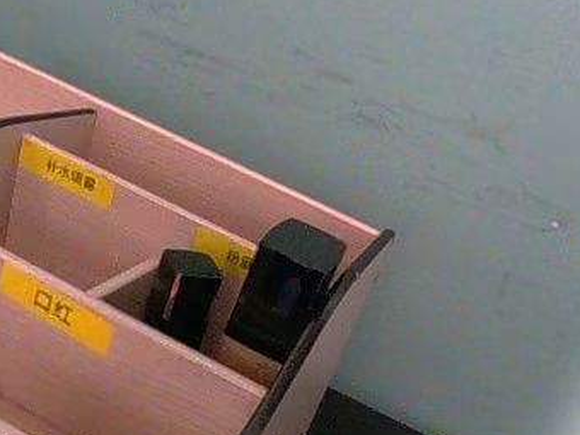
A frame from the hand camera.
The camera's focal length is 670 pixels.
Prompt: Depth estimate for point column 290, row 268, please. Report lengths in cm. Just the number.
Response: 23.0

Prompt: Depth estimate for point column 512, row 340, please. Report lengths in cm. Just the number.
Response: 39.9

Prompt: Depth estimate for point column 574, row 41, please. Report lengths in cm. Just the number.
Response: 35.2

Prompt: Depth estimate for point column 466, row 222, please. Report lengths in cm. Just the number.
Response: 39.2

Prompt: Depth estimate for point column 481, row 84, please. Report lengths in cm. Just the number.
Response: 37.2

